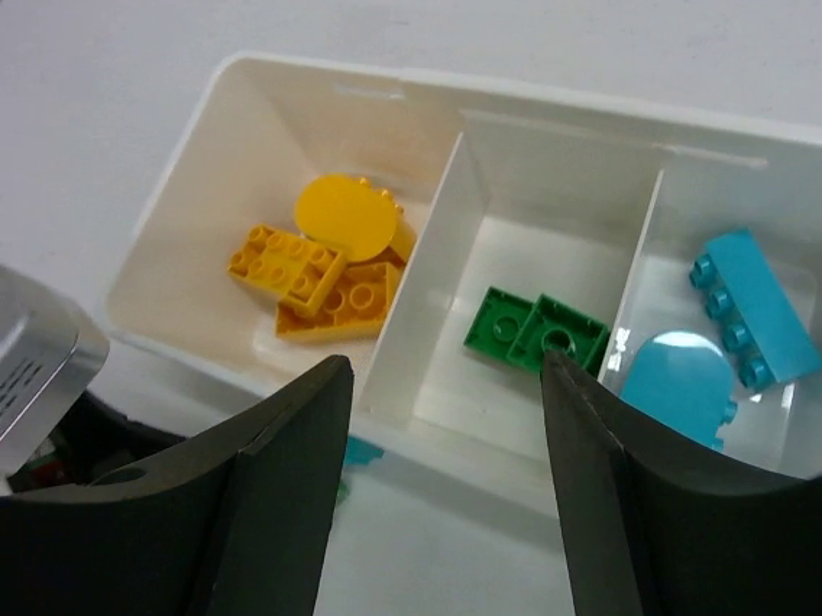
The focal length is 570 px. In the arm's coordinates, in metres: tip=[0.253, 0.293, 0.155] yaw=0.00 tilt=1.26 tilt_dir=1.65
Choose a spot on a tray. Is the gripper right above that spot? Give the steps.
Tray: at (550, 159)
Going straight down, the gripper lands at: (528, 432)
Error right in the image ≈ 0.025 m
Error up in the image ≈ 0.108 m
Image right, in the arm's axes = (cos(yaw), sin(yaw)) = (cos(0.00), sin(0.00)) = (1.000, 0.000)
Image up, in the arm's axes = (-sin(yaw), cos(yaw)) = (0.000, 1.000)
Move = error right · image right + error up · image up = 0.025 · (1.000, 0.000) + 0.108 · (0.000, 1.000) = (0.025, 0.108) m
Target = tip + move = (0.253, 0.293) + (0.025, 0.108) = (0.278, 0.401) m
Length of the move = √(0.025² + 0.108²) = 0.111 m
Lined up (within 0.02 m)? 0.111 ≥ 0.02, so no
